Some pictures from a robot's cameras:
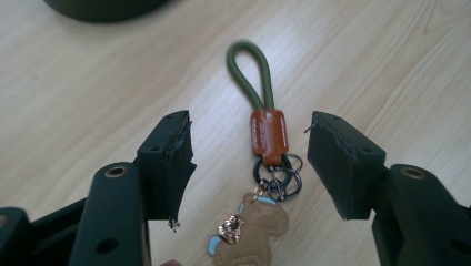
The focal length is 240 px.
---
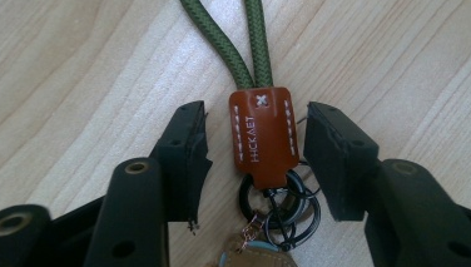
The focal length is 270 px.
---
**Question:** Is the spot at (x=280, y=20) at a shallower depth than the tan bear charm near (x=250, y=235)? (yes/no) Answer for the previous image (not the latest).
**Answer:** no

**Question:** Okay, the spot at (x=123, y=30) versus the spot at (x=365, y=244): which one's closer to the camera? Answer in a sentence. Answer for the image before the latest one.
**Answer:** When the spot at (x=123, y=30) and the spot at (x=365, y=244) are compared by distance to the camera, the closer is the spot at (x=365, y=244).

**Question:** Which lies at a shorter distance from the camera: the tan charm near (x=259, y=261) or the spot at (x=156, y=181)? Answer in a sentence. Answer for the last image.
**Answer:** The nearer to the camera, of the tan charm near (x=259, y=261) and the spot at (x=156, y=181), is the spot at (x=156, y=181).

